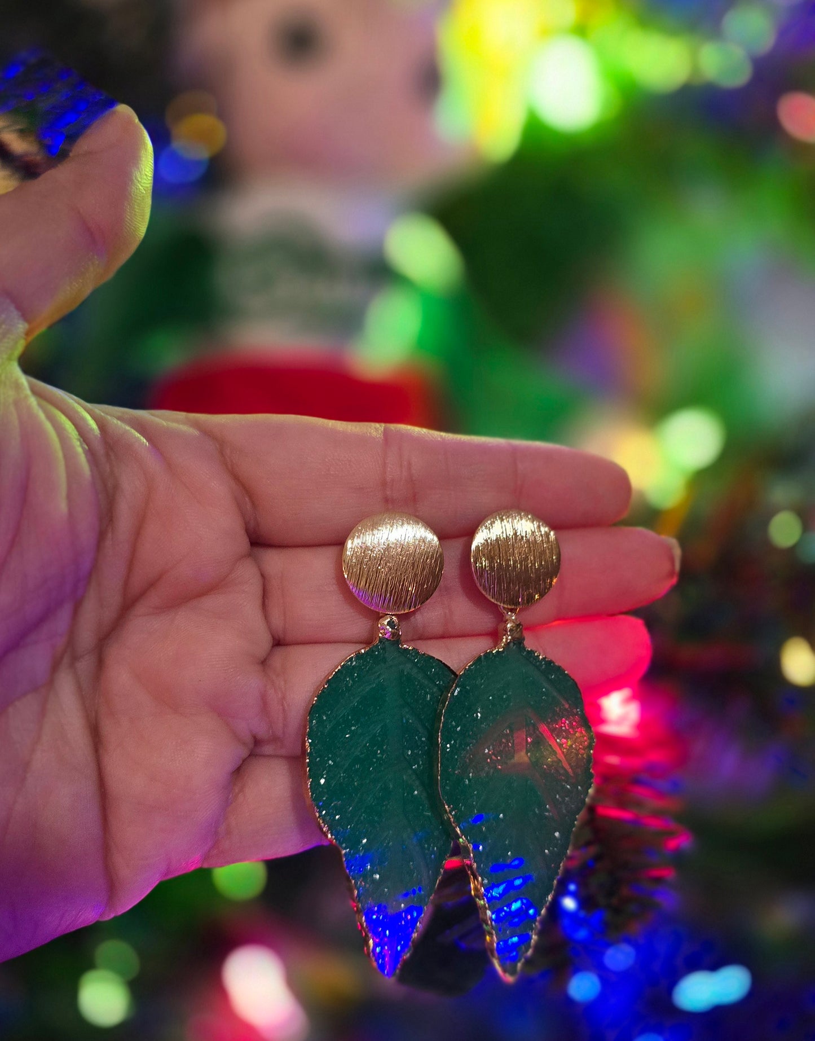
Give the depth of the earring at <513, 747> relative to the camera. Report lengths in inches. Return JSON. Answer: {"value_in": 8.0}
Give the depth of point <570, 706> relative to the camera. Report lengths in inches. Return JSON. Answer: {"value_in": 8.2}
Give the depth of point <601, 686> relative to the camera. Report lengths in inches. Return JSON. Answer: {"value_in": 8.6}
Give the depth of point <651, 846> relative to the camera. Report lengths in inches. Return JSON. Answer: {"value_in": 8.0}
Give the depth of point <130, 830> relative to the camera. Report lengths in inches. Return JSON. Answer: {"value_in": 7.5}
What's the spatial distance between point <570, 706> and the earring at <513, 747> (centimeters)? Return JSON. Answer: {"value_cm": 1.4}
